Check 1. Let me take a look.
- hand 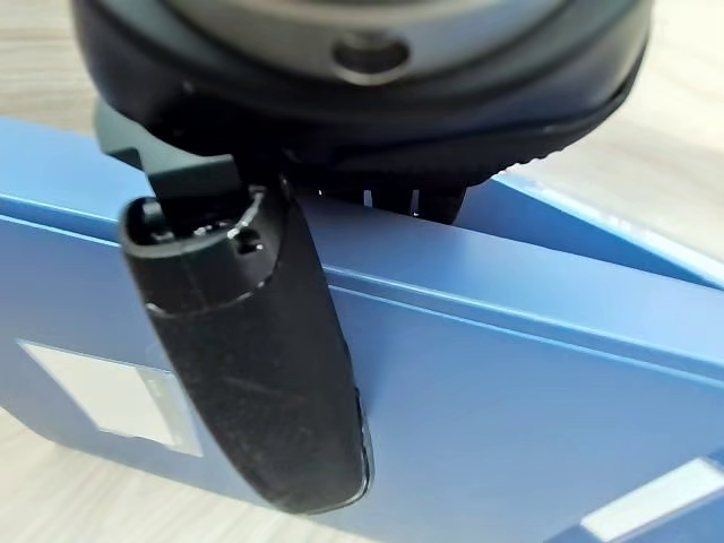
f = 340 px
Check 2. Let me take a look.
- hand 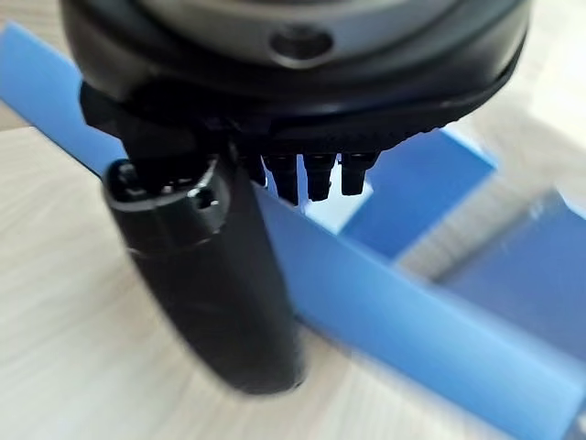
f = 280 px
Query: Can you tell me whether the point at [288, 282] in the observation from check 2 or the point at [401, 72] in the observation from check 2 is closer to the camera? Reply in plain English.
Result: The point at [401, 72] in the observation from check 2, by the look of it.
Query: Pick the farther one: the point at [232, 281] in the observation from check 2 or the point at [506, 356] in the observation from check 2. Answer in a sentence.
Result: The farther one is the point at [506, 356] in the observation from check 2.
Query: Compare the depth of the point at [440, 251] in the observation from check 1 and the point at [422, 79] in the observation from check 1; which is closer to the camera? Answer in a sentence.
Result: I'd say the point at [422, 79] in the observation from check 1.
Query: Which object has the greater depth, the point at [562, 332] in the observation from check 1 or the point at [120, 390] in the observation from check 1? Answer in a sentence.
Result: The point at [120, 390] in the observation from check 1 is farther.
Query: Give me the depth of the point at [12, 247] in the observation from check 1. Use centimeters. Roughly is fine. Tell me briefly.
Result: Depth: 9 centimetres.
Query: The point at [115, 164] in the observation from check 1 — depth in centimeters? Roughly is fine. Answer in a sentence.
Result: The point at [115, 164] in the observation from check 1 sits about 9 centimetres away.
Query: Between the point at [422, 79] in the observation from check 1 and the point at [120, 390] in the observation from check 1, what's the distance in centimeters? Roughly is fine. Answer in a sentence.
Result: That's roughly 16 centimetres.
